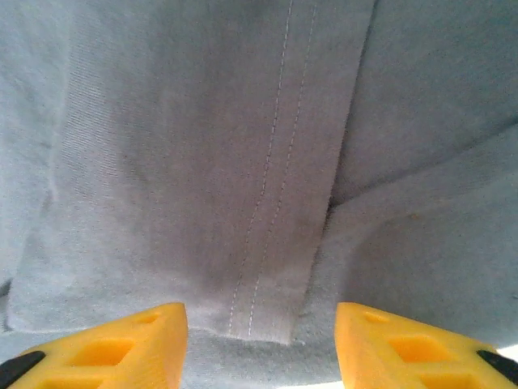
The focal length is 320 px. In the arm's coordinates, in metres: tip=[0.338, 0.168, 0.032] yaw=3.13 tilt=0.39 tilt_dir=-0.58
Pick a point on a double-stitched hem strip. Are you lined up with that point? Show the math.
Double-stitched hem strip: pixel (267, 244)
Spot straight below the gripper: (280, 282)
Gap right in the image ~ -0.005 m
Gap up in the image ~ 0.015 m
Image right, in the arm's axes = (cos(yaw), sin(yaw)) = (cos(3.13), sin(3.13)) = (-1.000, 0.012)
Image up, in the arm's axes = (-sin(yaw), cos(yaw)) = (-0.012, -1.000)
Move = gap right * image right + gap up * image up = -0.005 * (-1.000, 0.012) + 0.015 * (-0.012, -1.000) = (0.005, -0.015) m
Target = tip + move = (0.338, 0.168) + (0.005, -0.015) = (0.343, 0.153) m
Distance to move = sqrt(0.005**2 + (-0.015)**2) = 0.016 m
Lined up (within 0.02 m)? 0.016 < 0.02, so yes
